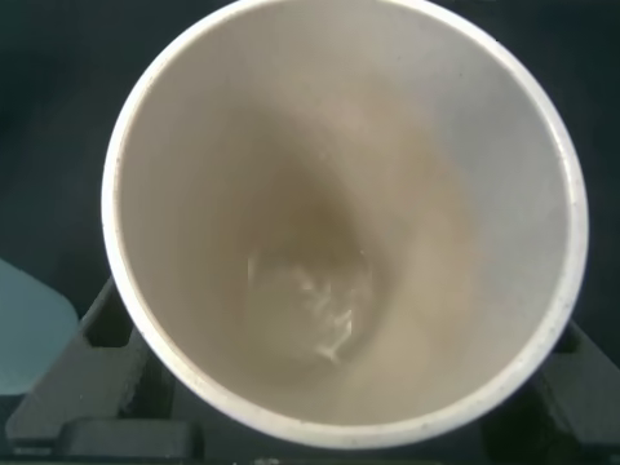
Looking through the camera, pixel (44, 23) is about 39.6 cm away.
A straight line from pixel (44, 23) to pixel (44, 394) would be 45.6 cm long.
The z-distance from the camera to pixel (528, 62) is 38.7 cm.
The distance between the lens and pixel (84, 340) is 7.7 cm.
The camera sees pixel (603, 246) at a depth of 30.8 cm.
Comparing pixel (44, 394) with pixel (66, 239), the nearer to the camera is pixel (44, 394).
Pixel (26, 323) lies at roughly 20.8 cm from the camera.
